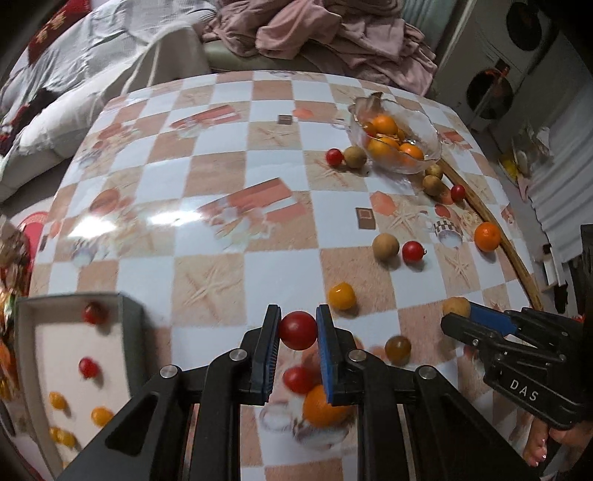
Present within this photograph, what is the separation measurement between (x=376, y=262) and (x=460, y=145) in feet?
1.10

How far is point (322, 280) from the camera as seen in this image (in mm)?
194

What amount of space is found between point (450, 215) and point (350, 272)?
167 mm

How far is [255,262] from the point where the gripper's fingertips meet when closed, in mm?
77

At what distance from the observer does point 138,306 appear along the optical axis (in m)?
0.16

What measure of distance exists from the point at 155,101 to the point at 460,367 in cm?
58.1

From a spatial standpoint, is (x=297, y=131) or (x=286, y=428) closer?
(x=286, y=428)

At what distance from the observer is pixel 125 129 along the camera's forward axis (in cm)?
24.9

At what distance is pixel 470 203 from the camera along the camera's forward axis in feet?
0.83

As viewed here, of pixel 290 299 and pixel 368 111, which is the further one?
pixel 368 111

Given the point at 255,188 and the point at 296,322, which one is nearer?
the point at 296,322

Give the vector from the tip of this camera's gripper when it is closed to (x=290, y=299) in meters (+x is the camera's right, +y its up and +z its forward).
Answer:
(-0.007, -0.004, 0.055)

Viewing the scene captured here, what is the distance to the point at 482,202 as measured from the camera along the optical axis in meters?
0.25

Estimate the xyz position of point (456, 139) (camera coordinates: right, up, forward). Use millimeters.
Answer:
(305, 218, 323)

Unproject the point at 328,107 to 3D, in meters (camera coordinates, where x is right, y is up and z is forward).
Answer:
(0.045, 0.223, 0.300)

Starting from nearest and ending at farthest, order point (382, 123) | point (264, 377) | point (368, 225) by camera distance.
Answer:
point (264, 377)
point (368, 225)
point (382, 123)

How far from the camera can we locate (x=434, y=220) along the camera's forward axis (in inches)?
9.33

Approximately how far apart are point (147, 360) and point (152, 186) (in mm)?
182

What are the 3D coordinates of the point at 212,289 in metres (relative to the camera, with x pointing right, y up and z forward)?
(-0.072, -0.031, 0.180)

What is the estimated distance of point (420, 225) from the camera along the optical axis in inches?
9.09

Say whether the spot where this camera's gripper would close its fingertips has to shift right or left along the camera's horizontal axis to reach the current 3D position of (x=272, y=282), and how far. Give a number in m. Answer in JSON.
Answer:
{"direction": "left", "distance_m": 0.022}

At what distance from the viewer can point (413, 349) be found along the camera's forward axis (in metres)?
0.18

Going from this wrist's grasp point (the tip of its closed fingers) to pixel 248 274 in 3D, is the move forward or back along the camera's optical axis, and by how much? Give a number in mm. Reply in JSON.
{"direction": "forward", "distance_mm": 58}

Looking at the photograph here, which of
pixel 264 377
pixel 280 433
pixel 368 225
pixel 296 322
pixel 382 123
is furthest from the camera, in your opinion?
pixel 382 123

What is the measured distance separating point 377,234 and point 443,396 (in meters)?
0.18

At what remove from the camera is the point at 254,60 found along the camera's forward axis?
583 millimetres

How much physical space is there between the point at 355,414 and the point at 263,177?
243 mm
